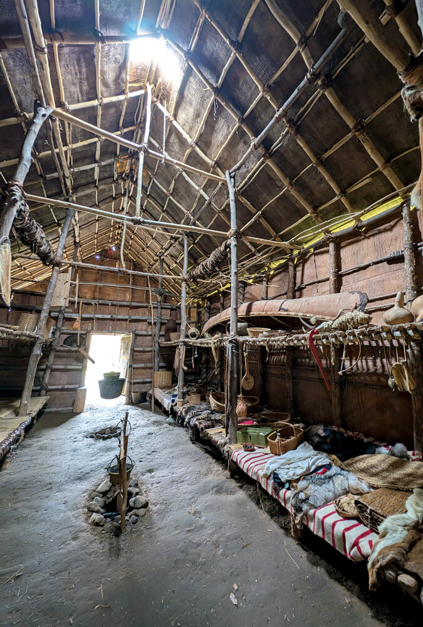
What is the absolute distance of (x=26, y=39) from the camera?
9.29ft

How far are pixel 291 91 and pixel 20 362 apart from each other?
1059 cm

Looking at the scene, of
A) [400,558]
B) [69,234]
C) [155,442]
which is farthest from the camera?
[69,234]

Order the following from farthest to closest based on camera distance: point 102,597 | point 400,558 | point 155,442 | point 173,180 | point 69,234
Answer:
point 69,234, point 173,180, point 155,442, point 102,597, point 400,558

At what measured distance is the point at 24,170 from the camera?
348cm

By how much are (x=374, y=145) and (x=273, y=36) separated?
7.16 ft

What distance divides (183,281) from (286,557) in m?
6.59

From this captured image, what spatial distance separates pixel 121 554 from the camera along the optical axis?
249 centimetres

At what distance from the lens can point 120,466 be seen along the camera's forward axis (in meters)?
2.91

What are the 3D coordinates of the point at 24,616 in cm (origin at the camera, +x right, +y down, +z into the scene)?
(-154, 250, 186)

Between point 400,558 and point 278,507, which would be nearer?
point 400,558

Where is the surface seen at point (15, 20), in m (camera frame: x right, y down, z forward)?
(-2.50, -3.73, 2.88)

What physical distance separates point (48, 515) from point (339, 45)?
7.25 meters

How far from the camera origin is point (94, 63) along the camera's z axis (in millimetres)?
3990

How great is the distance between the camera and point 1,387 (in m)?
7.79

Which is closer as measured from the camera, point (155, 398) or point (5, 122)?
point (5, 122)

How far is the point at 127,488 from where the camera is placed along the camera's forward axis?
11.6 feet

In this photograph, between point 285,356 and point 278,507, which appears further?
point 285,356

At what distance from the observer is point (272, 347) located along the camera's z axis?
19.5 ft

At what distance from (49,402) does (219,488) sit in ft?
25.4

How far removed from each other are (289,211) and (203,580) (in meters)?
6.03

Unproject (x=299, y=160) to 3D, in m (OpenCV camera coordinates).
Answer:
(1.66, -2.87, 4.26)

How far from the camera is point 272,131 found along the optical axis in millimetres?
4207
